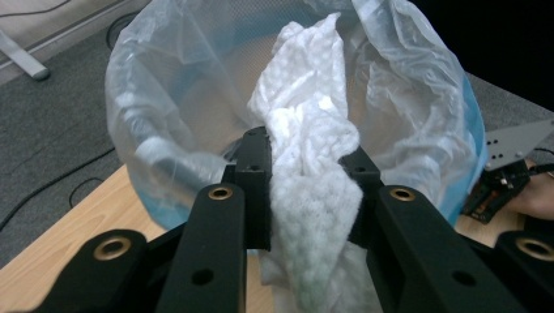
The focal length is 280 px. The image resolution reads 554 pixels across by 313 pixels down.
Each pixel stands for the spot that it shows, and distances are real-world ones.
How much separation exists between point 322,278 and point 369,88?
209mm

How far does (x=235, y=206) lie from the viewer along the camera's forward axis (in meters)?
0.070

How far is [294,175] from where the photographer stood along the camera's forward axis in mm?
88

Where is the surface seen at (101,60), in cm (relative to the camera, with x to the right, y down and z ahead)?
(-84.5, -46.3, 135.9)

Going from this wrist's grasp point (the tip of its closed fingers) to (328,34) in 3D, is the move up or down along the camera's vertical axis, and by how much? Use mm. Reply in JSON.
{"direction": "up", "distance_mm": 59}

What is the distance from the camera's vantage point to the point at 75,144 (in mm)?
1129

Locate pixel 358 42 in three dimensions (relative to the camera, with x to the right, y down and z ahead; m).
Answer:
(0.077, -0.106, 0.263)

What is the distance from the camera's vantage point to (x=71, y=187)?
104.3cm

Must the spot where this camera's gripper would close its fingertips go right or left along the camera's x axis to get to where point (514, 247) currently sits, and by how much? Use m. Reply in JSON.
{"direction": "right", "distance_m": 0.041}

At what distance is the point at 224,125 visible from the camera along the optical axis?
0.397 meters

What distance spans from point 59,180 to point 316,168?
1269 millimetres

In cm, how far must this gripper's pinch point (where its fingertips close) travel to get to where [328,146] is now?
2.2

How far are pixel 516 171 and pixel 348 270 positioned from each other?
39.1 centimetres

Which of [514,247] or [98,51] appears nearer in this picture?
[514,247]

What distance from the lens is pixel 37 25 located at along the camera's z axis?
1.434 meters

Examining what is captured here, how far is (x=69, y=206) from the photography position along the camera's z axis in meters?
1.006

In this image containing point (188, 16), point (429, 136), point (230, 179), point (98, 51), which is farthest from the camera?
point (98, 51)

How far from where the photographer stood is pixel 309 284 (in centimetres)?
7.8

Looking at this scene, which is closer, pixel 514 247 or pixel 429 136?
pixel 514 247

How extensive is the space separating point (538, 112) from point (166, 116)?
1270mm

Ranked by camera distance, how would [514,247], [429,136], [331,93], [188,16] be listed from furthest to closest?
[188,16] > [429,136] > [331,93] > [514,247]

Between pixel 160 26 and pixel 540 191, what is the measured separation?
0.487 m

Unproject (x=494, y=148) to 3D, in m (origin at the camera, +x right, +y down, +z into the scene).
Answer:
(0.282, -0.010, 0.361)

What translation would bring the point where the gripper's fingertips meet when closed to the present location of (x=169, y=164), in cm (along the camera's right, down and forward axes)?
(-6.6, -0.2, 3.5)

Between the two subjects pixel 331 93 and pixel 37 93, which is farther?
pixel 37 93

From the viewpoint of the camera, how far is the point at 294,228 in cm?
7.9

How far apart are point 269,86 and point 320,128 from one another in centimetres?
3.6
